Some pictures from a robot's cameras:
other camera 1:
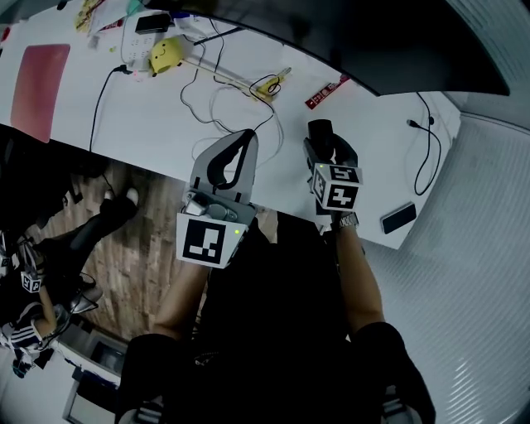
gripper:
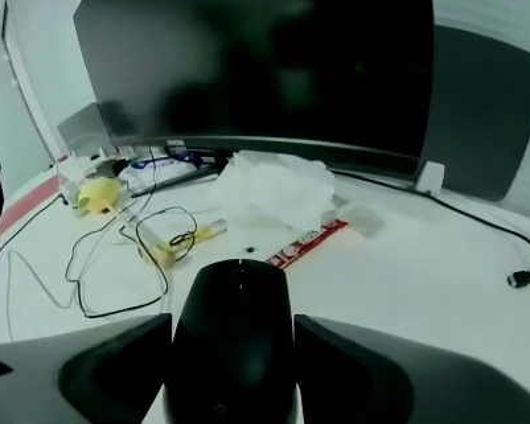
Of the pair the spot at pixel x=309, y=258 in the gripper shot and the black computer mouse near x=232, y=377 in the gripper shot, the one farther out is the spot at pixel x=309, y=258 in the gripper shot.
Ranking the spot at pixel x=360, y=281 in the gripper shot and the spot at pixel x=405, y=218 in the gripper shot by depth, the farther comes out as the spot at pixel x=405, y=218 in the gripper shot.
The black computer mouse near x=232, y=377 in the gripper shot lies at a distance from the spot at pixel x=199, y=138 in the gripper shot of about 0.27 m.
